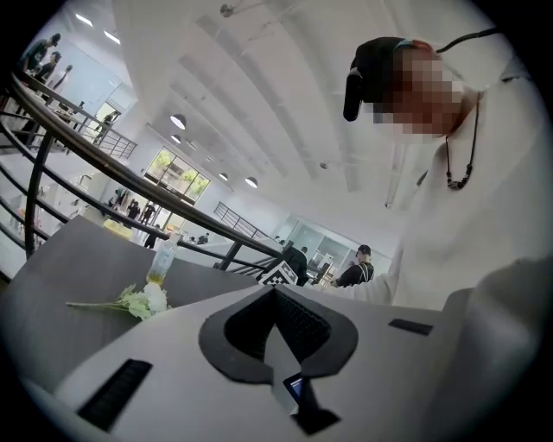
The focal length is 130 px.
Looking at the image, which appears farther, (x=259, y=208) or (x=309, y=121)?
(x=259, y=208)

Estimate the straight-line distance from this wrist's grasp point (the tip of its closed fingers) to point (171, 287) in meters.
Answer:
0.55

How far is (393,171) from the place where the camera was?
1924 millimetres

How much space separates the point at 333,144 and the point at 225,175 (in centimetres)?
556.2

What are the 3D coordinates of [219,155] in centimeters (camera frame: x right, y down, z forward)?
(-279.7, -334.6, 587.3)

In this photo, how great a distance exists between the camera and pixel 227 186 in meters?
6.87

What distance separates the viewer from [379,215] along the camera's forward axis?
306.7 centimetres

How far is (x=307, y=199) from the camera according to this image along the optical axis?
4.72 meters

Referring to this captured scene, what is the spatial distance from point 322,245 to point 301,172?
2999 mm

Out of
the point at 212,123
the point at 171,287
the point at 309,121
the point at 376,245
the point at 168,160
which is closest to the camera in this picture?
the point at 171,287

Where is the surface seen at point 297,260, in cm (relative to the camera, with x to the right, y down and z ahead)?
(23.4, 39.1, 130.3)

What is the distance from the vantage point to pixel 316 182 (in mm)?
4655

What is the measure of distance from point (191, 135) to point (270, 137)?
403.6cm

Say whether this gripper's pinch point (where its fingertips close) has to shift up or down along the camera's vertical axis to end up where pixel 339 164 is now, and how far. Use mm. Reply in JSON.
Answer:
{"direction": "up", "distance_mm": 1585}

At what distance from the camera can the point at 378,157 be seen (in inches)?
87.08

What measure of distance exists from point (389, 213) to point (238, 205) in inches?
238.91

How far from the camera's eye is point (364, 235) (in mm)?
3221

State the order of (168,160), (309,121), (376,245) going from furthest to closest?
(168,160) → (376,245) → (309,121)

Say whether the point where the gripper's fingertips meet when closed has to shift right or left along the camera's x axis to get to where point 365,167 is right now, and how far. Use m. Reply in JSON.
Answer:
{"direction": "right", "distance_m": 2.178}

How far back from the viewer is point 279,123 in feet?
9.98

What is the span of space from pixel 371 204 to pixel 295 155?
2.76 meters

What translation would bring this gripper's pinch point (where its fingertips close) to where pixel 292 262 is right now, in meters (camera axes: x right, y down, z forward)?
(0.164, 0.345, 1.132)

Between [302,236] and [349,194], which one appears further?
[302,236]

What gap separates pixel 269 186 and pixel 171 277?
18.923 ft

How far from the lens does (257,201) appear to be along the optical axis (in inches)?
233.95

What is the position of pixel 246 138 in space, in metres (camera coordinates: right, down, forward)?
(-1.009, -3.012, 4.177)

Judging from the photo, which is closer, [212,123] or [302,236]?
[212,123]
